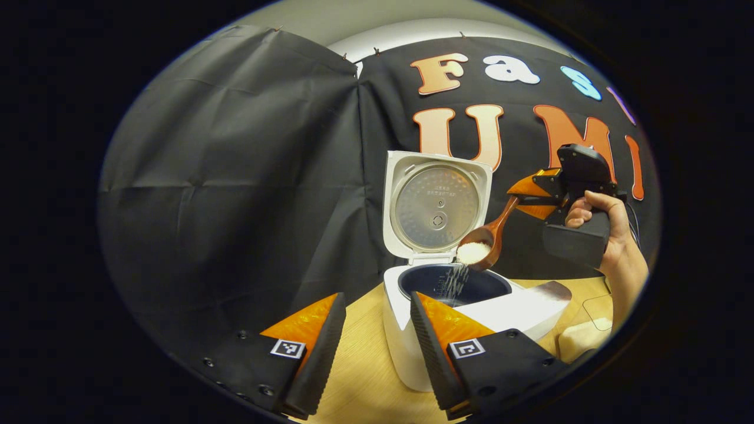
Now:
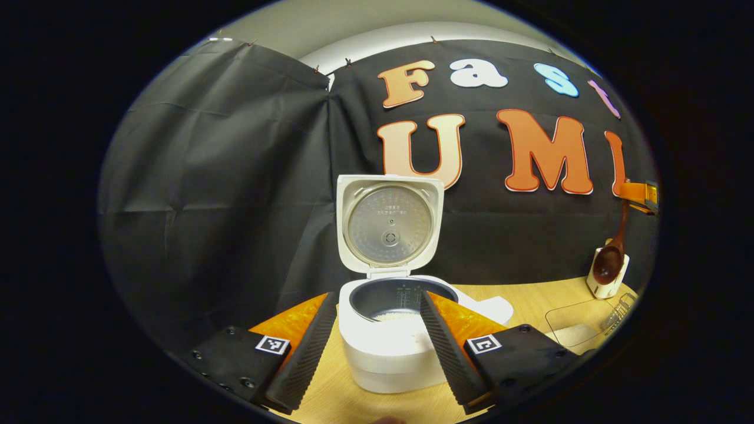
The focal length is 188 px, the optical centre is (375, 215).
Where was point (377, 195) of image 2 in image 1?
[427, 174]
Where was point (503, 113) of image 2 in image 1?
[539, 108]
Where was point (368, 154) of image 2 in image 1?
[402, 139]
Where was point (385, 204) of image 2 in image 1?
[435, 184]
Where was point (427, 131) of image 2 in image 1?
[465, 119]
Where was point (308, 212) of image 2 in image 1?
[338, 196]
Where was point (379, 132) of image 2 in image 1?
[415, 117]
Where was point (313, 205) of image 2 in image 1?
[342, 188]
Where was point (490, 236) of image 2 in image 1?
[525, 228]
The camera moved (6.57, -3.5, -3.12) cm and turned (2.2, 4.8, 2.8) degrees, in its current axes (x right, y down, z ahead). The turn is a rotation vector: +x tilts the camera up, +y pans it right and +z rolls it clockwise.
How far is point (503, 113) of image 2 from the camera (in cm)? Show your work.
In image 1: (539, 108)
Lens distortion: too large to triangulate
Estimated depth ≈ 42.2 cm
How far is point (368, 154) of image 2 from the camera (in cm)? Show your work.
In image 1: (402, 139)
Lens distortion: too large to triangulate
Estimated depth ≈ 77.9 cm
